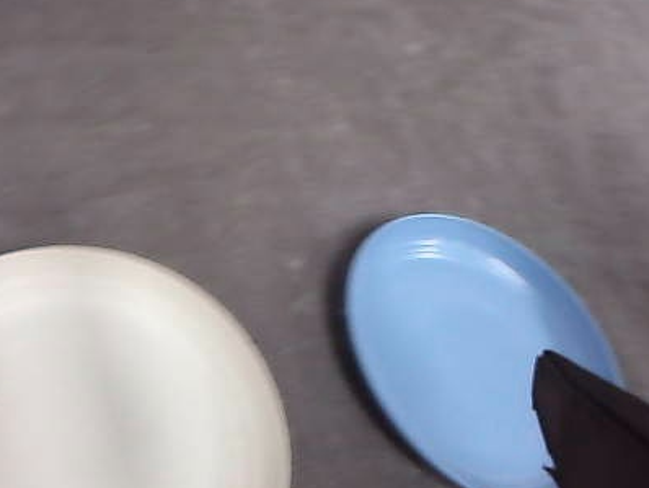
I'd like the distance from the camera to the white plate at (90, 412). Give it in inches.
14.6
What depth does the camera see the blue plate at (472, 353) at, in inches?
19.7
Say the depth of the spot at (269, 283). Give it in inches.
18.4
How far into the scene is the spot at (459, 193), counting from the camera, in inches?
23.8
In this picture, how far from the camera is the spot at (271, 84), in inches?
22.8
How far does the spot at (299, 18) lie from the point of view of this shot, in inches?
25.5
